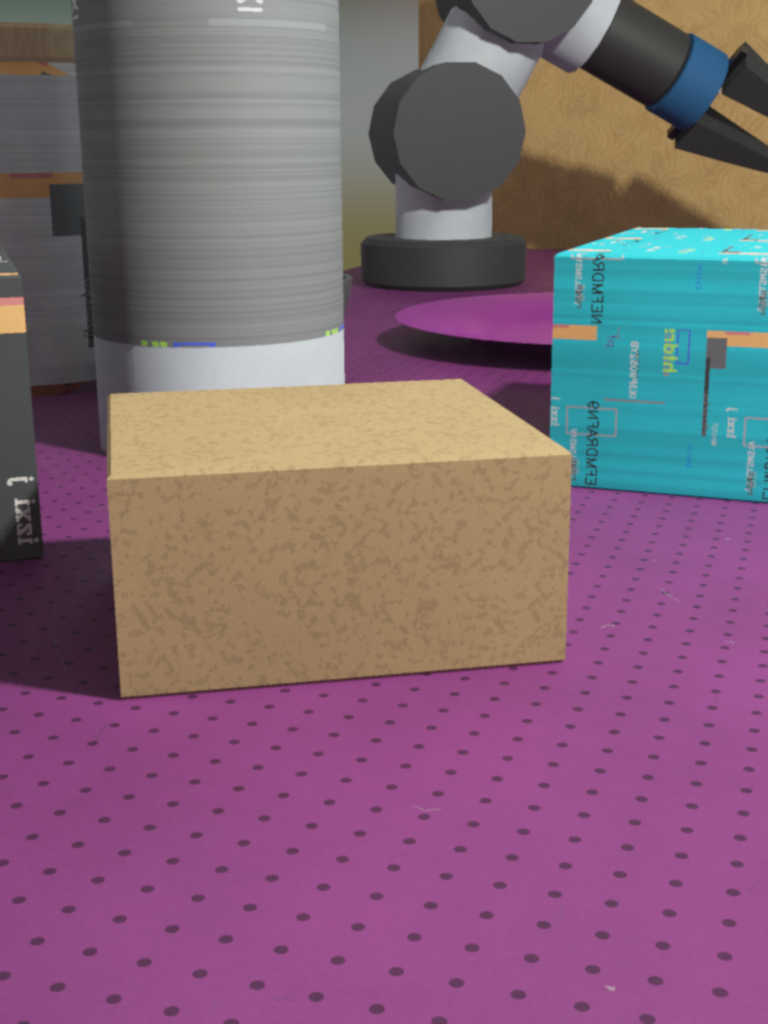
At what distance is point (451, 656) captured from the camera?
26.7 centimetres

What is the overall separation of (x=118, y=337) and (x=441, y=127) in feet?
1.766

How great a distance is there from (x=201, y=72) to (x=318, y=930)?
0.298 m

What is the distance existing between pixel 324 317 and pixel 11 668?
8.20 inches

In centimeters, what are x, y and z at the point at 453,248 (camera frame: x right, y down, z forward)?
(4.9, -18.5, 93.0)

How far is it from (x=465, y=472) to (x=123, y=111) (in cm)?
21.8

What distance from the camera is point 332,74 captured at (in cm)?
43.4

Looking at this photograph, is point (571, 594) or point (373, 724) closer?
point (373, 724)

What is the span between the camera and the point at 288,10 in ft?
1.346

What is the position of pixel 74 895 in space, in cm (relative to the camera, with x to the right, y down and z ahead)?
(-4.4, 5.5, 18.9)

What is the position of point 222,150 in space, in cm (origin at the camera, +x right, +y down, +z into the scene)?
(-5.0, -11.2, 41.1)

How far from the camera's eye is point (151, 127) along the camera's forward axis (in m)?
0.411

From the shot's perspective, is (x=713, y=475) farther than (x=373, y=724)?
Yes

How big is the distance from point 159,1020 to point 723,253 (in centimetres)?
29.4

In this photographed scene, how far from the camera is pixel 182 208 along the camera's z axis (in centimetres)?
41.5

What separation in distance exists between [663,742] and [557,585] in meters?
0.043

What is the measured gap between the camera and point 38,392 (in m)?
0.561

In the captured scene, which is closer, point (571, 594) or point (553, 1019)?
point (553, 1019)

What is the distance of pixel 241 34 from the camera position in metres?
0.404

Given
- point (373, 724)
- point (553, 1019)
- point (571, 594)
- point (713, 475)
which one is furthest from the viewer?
point (713, 475)

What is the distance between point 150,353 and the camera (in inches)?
16.99

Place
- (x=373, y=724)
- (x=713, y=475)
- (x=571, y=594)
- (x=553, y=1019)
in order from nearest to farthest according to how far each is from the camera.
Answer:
(x=553, y=1019), (x=373, y=724), (x=571, y=594), (x=713, y=475)

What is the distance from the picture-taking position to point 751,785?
0.722ft
